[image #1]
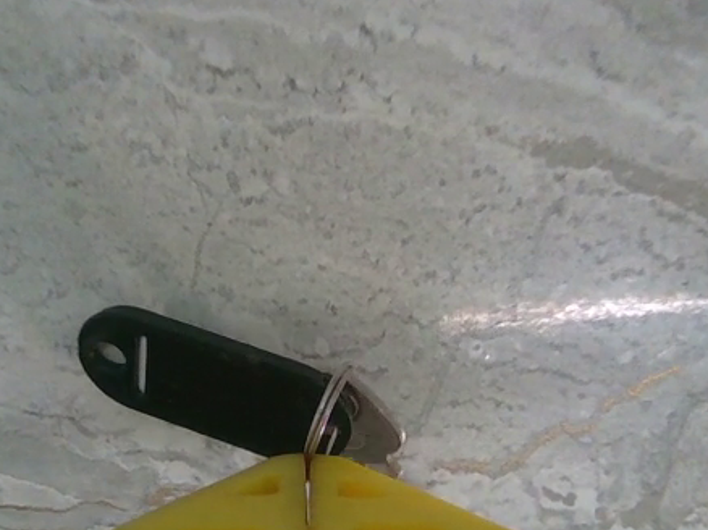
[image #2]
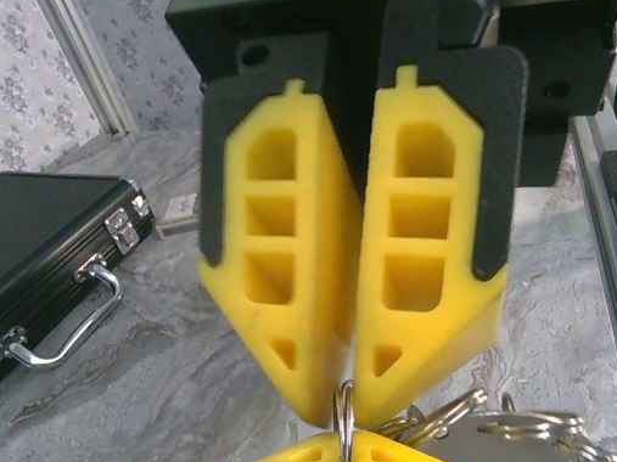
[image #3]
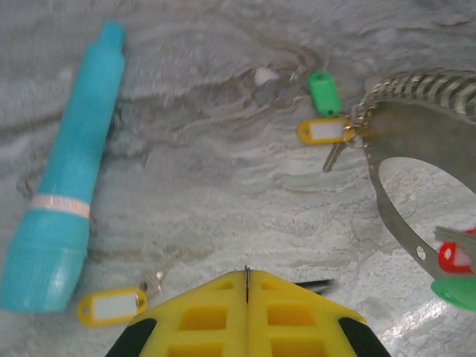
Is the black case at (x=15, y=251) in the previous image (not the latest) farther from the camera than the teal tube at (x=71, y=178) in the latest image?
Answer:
yes
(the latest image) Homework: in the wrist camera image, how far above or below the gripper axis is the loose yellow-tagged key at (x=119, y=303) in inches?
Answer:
3.7 in down
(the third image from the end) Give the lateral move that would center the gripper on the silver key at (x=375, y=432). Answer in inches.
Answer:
0.5 in to the right
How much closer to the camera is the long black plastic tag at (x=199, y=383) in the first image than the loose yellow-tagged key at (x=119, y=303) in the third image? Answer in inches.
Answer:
3.7 in
